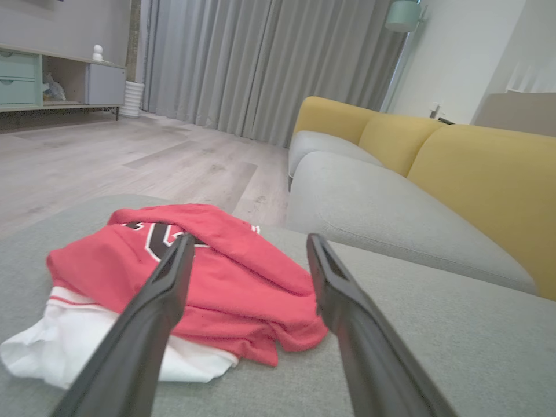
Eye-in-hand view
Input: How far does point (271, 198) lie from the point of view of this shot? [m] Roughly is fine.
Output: 1.7 m
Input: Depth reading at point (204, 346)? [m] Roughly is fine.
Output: 0.2 m
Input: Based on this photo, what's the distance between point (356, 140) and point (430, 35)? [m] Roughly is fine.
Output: 1.1 m
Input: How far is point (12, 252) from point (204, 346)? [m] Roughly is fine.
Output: 0.2 m
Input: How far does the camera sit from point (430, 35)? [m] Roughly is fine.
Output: 2.7 m
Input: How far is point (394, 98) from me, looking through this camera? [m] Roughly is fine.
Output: 3.1 m
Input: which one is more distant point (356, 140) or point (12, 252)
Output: point (356, 140)
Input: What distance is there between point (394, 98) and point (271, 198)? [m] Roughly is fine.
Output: 2.2 m
